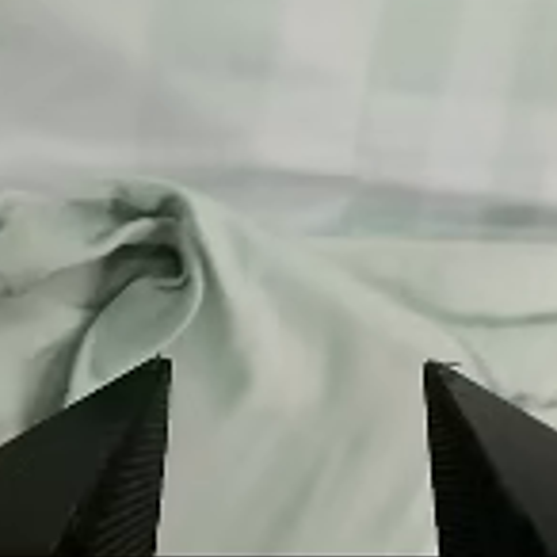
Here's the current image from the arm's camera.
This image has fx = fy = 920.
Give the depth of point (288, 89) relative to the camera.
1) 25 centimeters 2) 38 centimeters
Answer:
1)
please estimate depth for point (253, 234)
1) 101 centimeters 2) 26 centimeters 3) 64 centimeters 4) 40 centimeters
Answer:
2)
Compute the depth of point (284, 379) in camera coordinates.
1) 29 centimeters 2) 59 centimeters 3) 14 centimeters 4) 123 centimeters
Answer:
1)
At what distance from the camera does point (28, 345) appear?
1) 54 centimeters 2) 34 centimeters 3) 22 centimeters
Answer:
3)
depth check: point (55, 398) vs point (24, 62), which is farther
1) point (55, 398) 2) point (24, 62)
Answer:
1)
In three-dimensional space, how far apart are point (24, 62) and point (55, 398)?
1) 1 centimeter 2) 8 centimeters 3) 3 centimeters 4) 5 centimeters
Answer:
2)
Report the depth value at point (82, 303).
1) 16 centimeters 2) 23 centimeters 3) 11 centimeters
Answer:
2)
